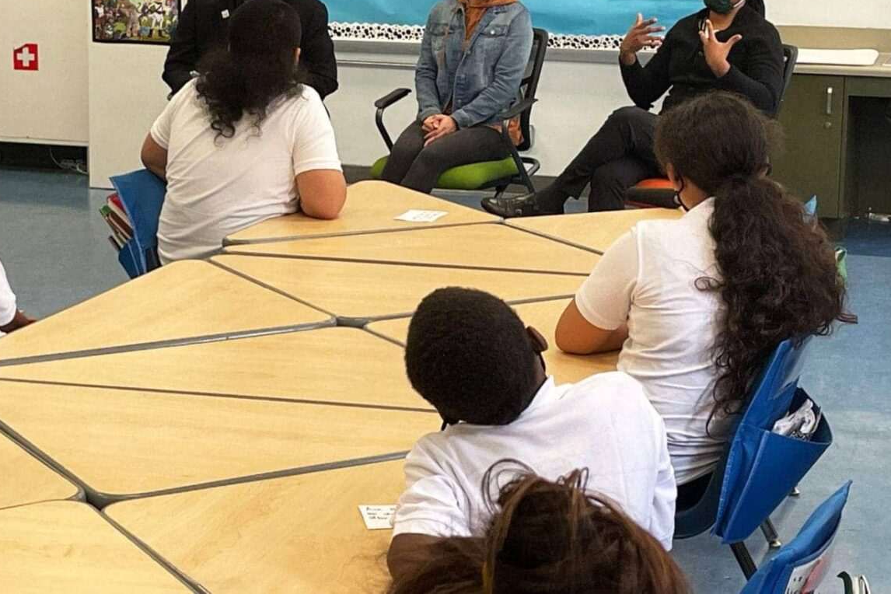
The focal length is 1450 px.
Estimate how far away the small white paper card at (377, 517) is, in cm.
197.9
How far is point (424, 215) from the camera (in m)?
3.850
